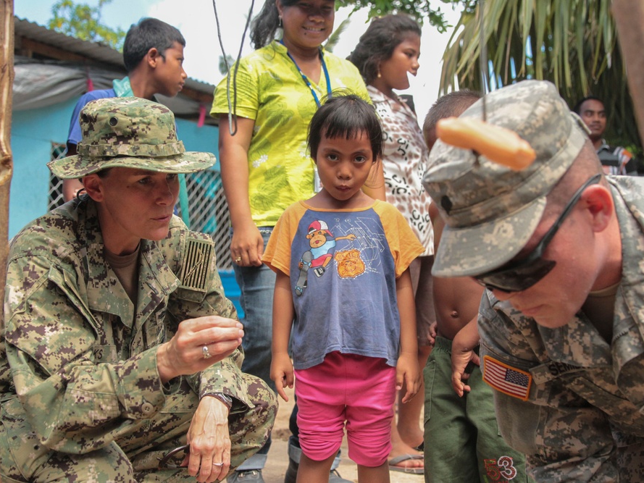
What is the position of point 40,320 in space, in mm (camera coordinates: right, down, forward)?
(-811, 228, 2179)

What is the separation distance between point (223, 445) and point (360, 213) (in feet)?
3.42

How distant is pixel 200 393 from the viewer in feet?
7.97

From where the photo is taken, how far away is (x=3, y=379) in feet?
7.54

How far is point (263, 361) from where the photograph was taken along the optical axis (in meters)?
3.14

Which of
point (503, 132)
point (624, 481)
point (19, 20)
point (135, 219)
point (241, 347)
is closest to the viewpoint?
point (503, 132)

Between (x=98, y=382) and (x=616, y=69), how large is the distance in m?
6.39

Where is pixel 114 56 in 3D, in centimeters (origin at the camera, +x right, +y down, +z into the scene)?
(-216, -194, 788)

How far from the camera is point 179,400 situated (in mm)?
2525

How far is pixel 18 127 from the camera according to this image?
769cm

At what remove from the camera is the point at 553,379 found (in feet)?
6.33

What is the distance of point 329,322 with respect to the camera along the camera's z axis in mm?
2740

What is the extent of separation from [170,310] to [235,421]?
47cm

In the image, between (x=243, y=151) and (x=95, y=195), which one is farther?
(x=243, y=151)

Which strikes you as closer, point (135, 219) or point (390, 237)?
point (135, 219)

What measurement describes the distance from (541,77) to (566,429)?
4608mm

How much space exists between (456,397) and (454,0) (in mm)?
5594

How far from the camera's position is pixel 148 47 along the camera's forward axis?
3.76m

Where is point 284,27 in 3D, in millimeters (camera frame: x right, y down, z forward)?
(-169, -960, 3369)

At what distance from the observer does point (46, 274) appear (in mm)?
2228

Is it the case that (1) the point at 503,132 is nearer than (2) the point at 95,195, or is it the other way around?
(1) the point at 503,132

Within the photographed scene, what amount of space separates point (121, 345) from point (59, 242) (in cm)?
41

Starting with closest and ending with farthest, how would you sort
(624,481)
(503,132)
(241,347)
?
(503,132) < (624,481) < (241,347)
